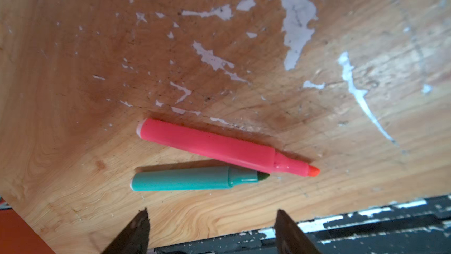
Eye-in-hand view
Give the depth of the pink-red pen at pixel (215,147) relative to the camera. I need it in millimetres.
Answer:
Around 120 millimetres
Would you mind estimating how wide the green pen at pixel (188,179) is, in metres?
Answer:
Around 0.015 metres
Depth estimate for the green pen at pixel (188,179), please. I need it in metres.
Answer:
Around 0.139 metres
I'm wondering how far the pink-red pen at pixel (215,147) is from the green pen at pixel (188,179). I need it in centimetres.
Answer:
Around 3.9 centimetres
